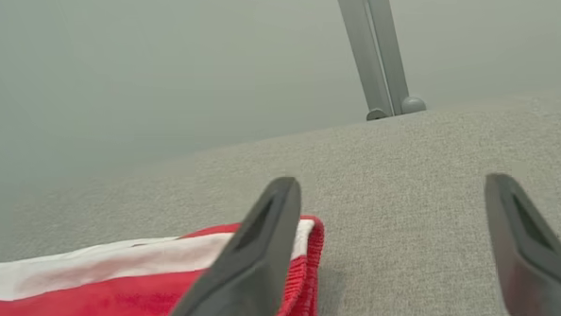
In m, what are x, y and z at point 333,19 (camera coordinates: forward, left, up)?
(0.672, -0.077, 0.199)

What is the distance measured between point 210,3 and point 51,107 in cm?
35.0

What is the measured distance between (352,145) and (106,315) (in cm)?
21.8

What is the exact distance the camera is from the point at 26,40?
0.811m

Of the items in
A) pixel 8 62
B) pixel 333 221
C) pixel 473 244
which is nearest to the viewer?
pixel 473 244

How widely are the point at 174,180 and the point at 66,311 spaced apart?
0.581ft

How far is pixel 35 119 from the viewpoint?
2.919ft

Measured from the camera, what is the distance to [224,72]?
0.756m

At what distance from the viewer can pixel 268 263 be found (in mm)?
89

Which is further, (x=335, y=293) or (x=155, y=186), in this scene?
(x=155, y=186)

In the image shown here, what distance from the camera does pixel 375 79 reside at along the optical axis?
2.287ft

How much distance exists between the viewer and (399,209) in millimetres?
295

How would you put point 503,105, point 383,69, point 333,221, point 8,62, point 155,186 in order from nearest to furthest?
1. point 333,221
2. point 503,105
3. point 155,186
4. point 383,69
5. point 8,62

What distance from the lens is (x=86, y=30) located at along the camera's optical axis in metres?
0.777

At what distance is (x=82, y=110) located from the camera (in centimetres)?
85.6

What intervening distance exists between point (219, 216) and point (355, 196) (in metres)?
0.105

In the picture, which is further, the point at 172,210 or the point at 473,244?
the point at 172,210

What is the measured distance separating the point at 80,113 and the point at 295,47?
1.287 feet

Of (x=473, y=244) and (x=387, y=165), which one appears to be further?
(x=387, y=165)

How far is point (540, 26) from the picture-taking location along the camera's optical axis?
0.591m

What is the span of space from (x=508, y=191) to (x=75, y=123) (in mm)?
875

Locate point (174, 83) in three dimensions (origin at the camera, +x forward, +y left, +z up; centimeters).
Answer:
(78.8, 16.4, 11.7)

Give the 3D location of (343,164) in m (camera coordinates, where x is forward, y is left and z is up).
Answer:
(0.369, -0.050, -0.006)
